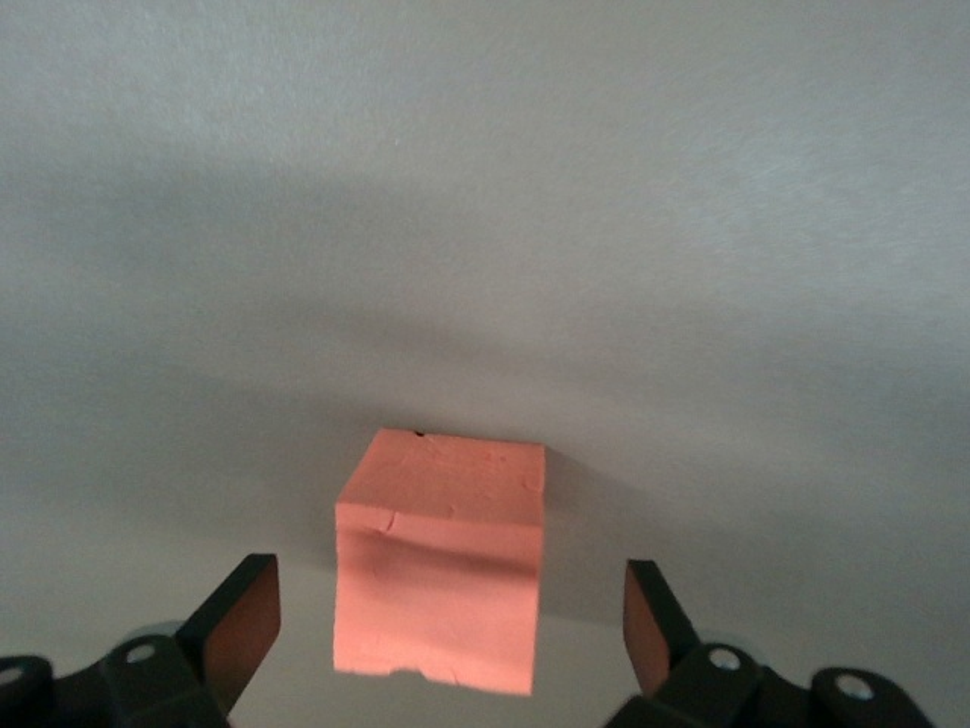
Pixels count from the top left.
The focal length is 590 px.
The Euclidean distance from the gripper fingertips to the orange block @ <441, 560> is 1 cm.
